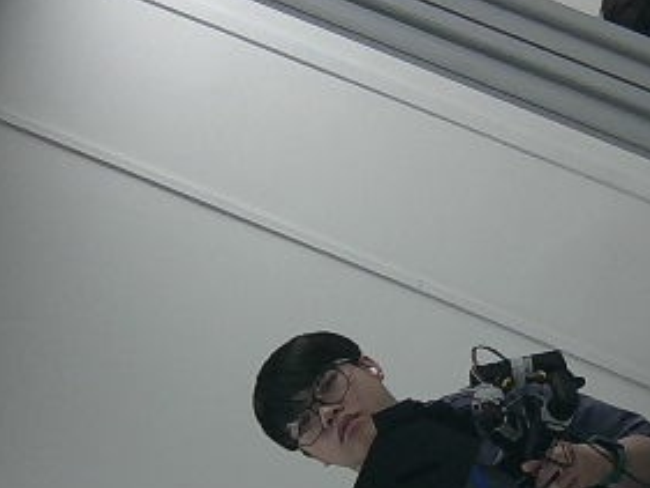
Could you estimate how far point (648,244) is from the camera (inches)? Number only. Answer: 99.4
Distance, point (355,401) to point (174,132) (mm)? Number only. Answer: 1329
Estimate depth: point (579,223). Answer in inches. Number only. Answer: 100.7
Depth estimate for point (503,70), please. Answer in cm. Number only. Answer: 65.8
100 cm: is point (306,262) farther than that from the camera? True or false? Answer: True
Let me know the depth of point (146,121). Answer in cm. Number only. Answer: 275.8
